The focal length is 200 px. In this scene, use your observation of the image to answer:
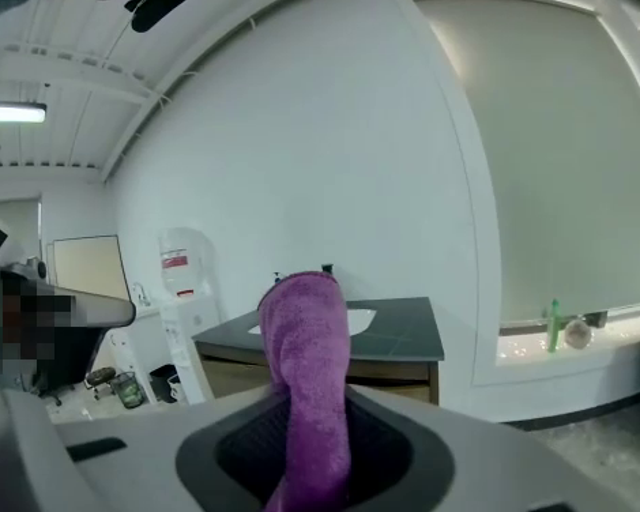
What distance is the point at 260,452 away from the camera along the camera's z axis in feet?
0.195

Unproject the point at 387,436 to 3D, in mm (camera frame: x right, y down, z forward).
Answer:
(25, 64, 55)

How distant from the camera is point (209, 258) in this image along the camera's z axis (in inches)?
50.70

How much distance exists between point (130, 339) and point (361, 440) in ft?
6.594

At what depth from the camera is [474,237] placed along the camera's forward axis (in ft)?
2.258

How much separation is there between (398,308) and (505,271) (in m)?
0.529

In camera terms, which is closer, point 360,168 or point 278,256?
point 360,168

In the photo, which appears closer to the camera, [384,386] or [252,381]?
[384,386]

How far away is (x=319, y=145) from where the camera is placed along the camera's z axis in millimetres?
926

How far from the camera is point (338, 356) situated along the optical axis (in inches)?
3.58

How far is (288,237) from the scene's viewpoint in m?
1.020

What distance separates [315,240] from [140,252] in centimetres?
206.0

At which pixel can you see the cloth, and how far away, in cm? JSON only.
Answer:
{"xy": [309, 345], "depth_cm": 9.3}

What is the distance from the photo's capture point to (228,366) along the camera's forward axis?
0.595 meters

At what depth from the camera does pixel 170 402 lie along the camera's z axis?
1.244 meters

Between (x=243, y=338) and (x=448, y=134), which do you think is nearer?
(x=243, y=338)

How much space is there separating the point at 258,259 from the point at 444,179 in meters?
0.963

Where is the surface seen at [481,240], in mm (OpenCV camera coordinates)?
(614, -75, 677)
